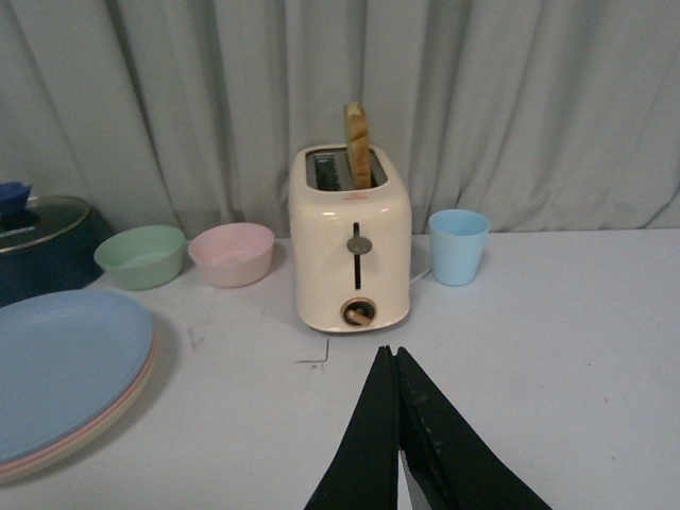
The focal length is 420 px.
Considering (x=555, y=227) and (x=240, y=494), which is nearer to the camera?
(x=240, y=494)

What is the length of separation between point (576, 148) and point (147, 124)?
1.975 feet

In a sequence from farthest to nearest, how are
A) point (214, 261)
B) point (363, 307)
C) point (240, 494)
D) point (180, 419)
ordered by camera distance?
point (214, 261), point (363, 307), point (180, 419), point (240, 494)

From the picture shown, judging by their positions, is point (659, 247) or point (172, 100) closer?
point (172, 100)

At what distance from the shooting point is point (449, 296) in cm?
54.9

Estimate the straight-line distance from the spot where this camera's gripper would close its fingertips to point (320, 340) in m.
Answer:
0.390

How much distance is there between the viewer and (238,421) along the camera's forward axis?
1.297 feet

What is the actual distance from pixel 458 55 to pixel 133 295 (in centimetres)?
52.6

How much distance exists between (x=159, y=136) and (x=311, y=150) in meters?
0.217

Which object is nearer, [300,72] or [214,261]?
[300,72]

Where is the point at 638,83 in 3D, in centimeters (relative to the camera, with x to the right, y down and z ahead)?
(38.1, -22.7, 53.7)

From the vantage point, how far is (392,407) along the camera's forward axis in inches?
3.03

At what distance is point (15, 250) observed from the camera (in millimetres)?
508

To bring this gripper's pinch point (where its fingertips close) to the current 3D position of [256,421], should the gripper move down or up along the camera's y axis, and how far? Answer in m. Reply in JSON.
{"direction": "down", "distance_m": 0.128}

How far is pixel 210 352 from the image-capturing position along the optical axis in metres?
0.472

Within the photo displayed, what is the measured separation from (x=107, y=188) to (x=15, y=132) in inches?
5.18

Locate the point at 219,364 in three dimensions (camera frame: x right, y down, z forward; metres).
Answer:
(-0.131, 0.113, 0.456)

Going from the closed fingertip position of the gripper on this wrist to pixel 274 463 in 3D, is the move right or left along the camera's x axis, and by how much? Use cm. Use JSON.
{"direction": "left", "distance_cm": 6.4}

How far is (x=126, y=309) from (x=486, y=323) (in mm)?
422

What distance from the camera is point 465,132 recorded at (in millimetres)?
564

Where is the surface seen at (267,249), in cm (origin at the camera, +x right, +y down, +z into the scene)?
(-9.9, -1.5, 57.4)

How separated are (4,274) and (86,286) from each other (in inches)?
3.77

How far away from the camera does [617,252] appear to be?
62.7 centimetres

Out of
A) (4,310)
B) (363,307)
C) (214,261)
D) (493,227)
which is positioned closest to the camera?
(363,307)

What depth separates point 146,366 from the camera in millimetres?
413

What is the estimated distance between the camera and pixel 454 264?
0.545 metres

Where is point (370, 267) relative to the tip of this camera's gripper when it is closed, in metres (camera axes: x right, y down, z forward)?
(0.022, -0.015, 0.334)
